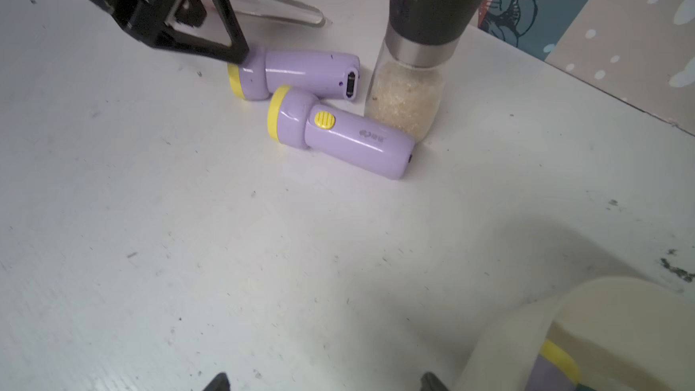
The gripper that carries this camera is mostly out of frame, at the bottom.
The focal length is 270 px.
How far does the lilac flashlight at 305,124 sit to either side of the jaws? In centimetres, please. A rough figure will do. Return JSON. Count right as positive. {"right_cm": -2}
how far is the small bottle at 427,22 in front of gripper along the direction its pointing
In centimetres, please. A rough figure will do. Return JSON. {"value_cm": 13}
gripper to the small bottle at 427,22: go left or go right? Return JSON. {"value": "right"}
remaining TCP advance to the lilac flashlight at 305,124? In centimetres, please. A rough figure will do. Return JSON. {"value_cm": 17}
